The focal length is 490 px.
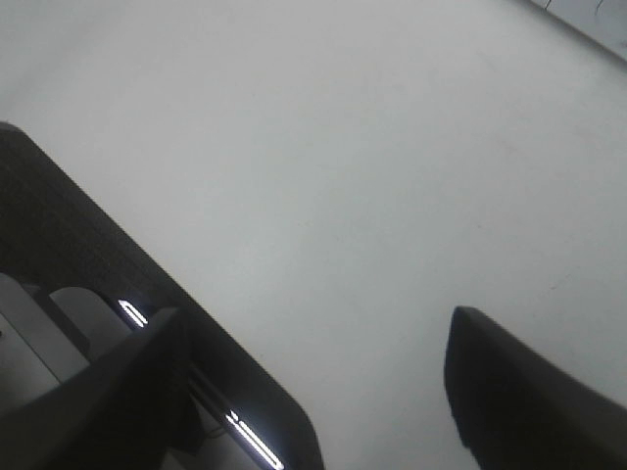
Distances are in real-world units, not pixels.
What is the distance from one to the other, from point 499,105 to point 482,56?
3.9 cm

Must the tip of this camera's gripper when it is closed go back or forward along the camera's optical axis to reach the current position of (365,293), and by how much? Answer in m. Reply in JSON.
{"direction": "forward", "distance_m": 0.203}

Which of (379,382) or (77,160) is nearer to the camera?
(379,382)

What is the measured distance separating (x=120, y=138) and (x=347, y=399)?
24.7 cm

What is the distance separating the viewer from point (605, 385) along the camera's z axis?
297 mm

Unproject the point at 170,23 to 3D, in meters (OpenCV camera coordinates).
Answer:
(-0.112, -0.152, 0.387)

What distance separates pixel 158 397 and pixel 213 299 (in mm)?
231

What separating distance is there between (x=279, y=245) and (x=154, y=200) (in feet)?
0.32

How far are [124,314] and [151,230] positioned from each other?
60 mm

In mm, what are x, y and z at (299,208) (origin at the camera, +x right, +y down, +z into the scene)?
(-10, -6, 341)

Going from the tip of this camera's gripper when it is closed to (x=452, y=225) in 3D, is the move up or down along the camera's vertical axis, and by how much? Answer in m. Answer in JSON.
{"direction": "up", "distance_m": 0.025}

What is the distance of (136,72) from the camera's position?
0.38 meters

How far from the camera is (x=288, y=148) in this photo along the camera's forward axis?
352 millimetres

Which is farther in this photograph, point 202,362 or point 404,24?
point 404,24

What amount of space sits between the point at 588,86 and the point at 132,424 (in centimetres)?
36.2

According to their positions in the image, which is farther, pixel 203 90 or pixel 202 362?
pixel 203 90

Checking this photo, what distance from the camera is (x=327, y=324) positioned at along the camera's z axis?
1.053 ft

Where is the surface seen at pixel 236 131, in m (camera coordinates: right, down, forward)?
(-0.057, -0.062, 0.359)

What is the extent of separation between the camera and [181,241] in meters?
0.34

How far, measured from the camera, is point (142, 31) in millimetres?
388

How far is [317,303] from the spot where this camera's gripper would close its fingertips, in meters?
0.21

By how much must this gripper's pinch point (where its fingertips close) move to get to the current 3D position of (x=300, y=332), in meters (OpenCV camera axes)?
(-0.009, 0.045, 0.201)

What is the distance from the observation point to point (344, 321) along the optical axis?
32.0cm

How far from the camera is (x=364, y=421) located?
0.30m

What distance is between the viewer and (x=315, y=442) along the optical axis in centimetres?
30.5
